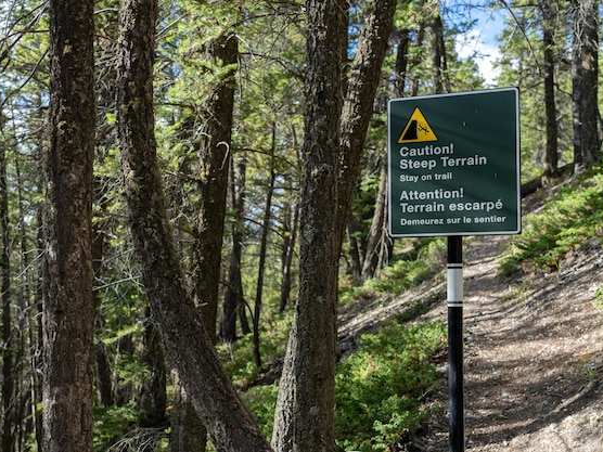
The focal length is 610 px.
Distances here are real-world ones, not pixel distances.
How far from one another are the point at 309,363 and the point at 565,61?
57.4ft

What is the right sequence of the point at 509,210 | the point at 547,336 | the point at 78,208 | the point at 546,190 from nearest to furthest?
the point at 509,210 < the point at 78,208 < the point at 547,336 < the point at 546,190

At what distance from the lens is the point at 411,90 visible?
13.5 metres

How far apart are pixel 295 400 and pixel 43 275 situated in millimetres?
2380

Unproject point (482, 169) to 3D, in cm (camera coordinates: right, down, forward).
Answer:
(106, -33, 359)

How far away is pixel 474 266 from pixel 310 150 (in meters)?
9.43

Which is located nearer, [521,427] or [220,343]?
[521,427]

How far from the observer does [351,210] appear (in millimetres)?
18746

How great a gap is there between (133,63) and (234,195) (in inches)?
482

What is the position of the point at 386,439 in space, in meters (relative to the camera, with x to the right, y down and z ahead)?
(0.94, 2.36, 6.78)

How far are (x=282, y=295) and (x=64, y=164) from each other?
15431mm

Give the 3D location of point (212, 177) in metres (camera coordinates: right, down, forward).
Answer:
(-1.04, -0.57, 7.15)

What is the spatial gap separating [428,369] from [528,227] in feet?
22.0

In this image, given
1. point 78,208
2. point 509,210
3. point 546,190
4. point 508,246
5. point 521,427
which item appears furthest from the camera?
point 546,190

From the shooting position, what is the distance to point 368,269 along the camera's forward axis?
1655cm

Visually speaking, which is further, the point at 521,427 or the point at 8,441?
the point at 8,441

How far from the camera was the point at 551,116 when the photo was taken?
708 inches

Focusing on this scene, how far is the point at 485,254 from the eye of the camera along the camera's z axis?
14666mm

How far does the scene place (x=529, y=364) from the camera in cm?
795

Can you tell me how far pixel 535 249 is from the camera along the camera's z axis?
11.4 meters

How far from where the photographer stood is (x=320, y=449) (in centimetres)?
515

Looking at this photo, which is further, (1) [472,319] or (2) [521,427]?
(1) [472,319]

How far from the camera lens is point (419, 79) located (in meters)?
11.6
